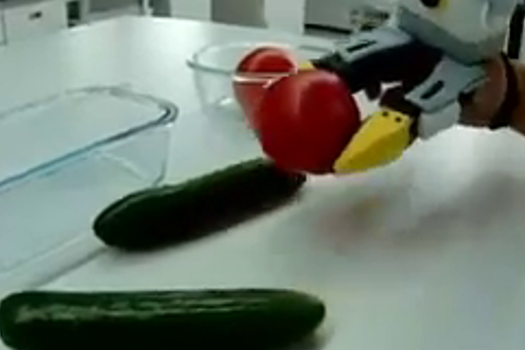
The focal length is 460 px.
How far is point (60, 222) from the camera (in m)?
0.299
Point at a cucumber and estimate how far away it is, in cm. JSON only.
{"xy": [99, 329], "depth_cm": 19.3}
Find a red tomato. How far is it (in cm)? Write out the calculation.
Pixel: (307, 112)
Edge pixels: (278, 164), (332, 74)
Size in the image = sqrt((332 - 278)**2 + (164 - 74)**2) = 105 px
Real size ~ 6.5 cm
Distance = focal length * real size / size in the image = 460 * 6.5 / 105 = 28.5 cm
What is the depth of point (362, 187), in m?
0.357
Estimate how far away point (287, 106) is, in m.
0.263
